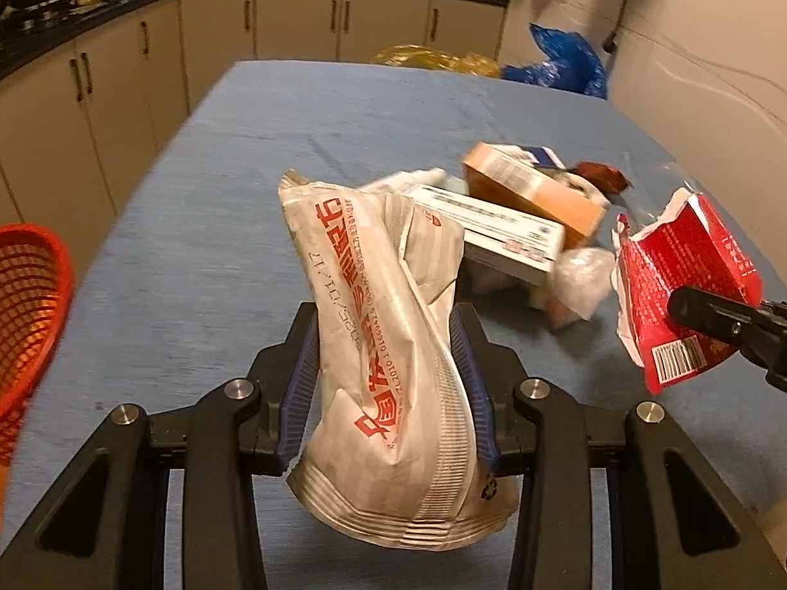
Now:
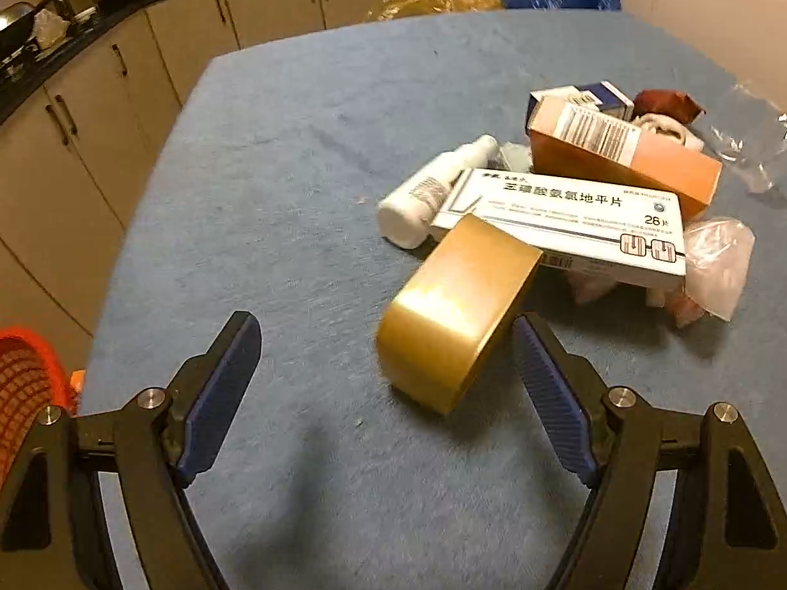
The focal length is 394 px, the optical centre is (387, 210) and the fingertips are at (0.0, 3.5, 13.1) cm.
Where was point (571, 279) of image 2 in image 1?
[471, 270]
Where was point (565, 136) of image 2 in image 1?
[488, 172]
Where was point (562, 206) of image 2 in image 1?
[471, 215]
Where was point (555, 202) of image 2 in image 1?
[467, 212]
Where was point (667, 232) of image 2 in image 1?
[543, 245]
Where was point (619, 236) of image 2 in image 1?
[506, 240]
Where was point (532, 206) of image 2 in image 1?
[450, 211]
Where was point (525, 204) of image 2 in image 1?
[444, 209]
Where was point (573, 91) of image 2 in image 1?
[516, 149]
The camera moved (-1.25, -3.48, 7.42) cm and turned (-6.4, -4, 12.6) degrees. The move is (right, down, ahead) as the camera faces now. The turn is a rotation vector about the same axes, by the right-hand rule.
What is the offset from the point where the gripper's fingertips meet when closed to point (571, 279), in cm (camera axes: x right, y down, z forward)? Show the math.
Match in image 1: (471, 270)
Lens distortion: too large to triangulate
Estimated depth ≈ 17.3 cm
Right of the camera ≈ 8.9 cm
Down from the camera ≈ 3.3 cm
Offset = (right, down, depth) - fingertips = (8.9, 3.3, 17.3) - (0.0, 3.5, 13.1) = (8.9, -0.2, 4.2) cm
Between the fingers? no
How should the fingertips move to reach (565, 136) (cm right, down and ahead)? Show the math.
Match in image 1: (488, 172)
Lens distortion: too large to triangulate
Estimated depth ≈ 17.7 cm
Right of the camera ≈ 8.8 cm
Down from the camera ≈ -3.6 cm
Offset = (right, down, depth) - fingertips = (8.8, -3.6, 17.7) - (0.0, 3.5, 13.1) = (8.8, -7.1, 4.6) cm
Between the fingers? no
